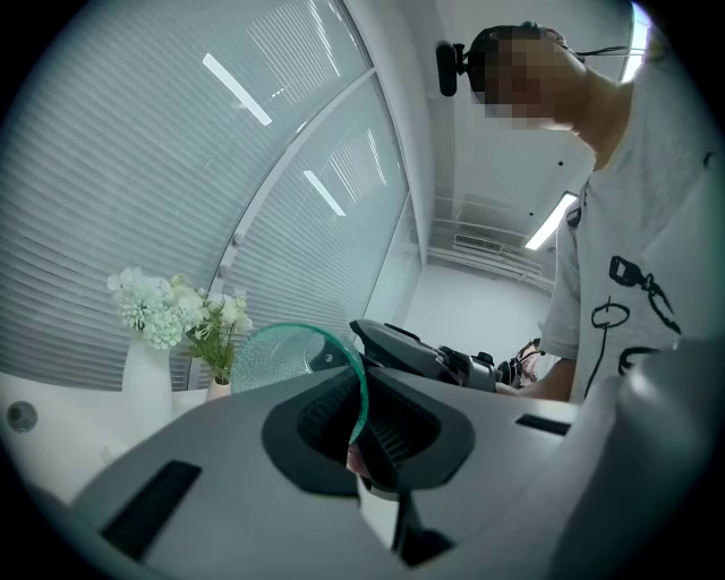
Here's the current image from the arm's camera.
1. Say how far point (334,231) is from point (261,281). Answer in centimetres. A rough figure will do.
I get 42 cm.
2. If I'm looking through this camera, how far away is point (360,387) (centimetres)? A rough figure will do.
Roughly 10 cm from the viewpoint.
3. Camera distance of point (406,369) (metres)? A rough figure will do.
About 0.13 m.
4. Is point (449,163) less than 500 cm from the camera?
yes
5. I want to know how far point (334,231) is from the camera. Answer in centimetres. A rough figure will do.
About 79 cm.
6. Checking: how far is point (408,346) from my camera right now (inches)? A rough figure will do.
Around 5 in.
